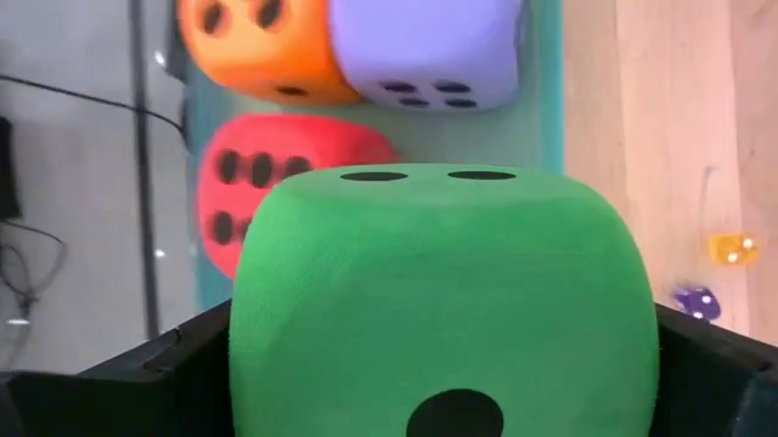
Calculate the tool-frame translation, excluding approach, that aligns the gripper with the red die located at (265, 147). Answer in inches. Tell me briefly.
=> Move 2.6 in left and 1.1 in up.
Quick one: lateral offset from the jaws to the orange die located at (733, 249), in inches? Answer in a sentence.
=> The side-to-side move that centers the gripper on the orange die located at (733, 249) is 5.6 in right.
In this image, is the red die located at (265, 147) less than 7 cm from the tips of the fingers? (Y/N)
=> N.
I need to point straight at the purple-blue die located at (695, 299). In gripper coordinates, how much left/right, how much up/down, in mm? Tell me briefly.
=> Go 127 mm right and 38 mm down.
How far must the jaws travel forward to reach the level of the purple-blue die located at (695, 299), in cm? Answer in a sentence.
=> The fingertips would draw level with the purple-blue die located at (695, 299) after a forward move of 5.8 cm.
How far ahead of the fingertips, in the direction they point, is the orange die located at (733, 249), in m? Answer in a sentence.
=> In the pointing direction, the distance still to close between the jaws and the orange die located at (733, 249) is 0.064 m.
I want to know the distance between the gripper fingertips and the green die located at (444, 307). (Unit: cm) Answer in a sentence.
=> From the end effector fingertips to the green die located at (444, 307) it is 4.9 cm.
